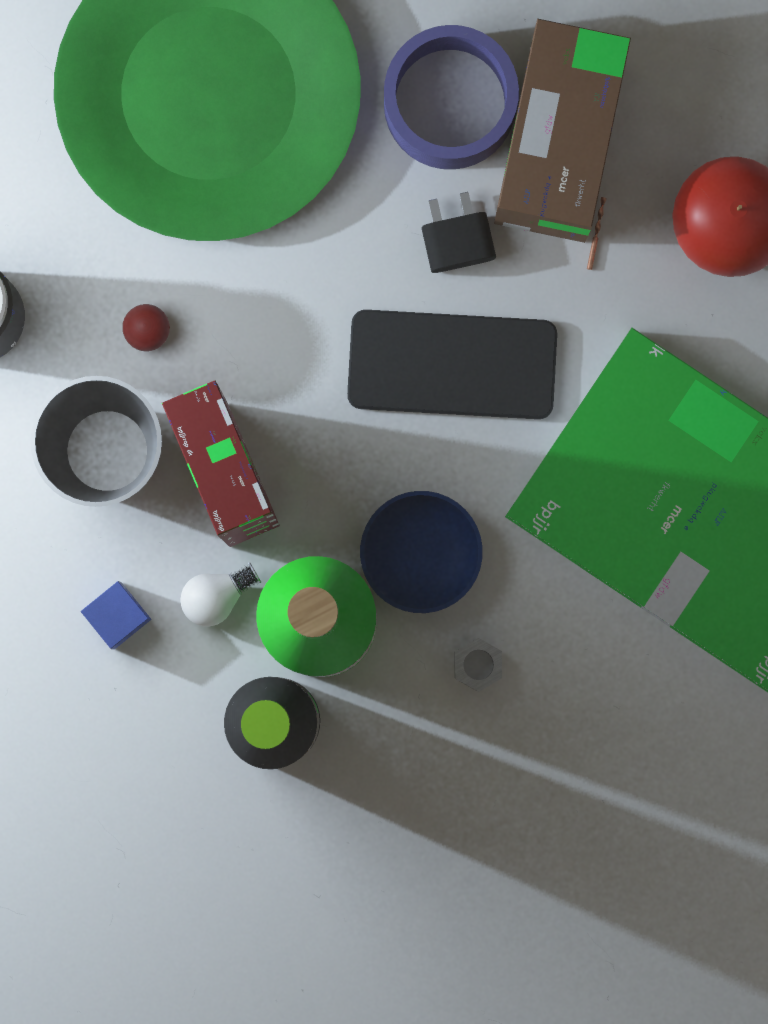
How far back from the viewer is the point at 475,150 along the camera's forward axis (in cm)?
227.9

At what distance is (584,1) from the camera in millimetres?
2333

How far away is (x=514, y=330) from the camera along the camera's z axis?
2.31 metres

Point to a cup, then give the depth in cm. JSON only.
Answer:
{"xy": [96, 441], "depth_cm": 231.2}

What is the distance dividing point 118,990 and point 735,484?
54.6 cm

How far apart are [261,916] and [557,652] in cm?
27.2

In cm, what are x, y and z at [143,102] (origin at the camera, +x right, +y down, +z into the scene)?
(-16.7, -28.4, 232.5)

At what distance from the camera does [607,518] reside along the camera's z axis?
2.29 m

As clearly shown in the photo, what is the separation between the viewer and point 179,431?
214.1 centimetres

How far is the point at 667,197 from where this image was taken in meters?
2.33

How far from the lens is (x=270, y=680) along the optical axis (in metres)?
2.16

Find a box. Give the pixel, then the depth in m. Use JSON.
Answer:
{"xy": [220, 464], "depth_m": 2.140}

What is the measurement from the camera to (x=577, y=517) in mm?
2286

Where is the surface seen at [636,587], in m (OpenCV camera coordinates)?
(0.172, 0.051, 2.284)

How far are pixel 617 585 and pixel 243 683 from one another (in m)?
0.27

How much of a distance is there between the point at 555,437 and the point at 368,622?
0.883 feet
